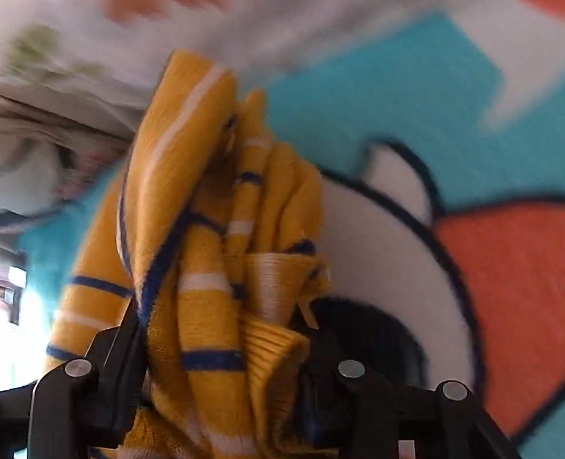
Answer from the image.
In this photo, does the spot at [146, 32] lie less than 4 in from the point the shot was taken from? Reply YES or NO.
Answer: NO.
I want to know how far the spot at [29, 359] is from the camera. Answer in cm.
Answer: 44.4
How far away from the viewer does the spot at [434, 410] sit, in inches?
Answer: 2.9
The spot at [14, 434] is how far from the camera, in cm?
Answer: 5.7
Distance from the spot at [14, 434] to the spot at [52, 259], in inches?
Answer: 19.8
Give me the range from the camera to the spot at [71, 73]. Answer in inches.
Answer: 8.6
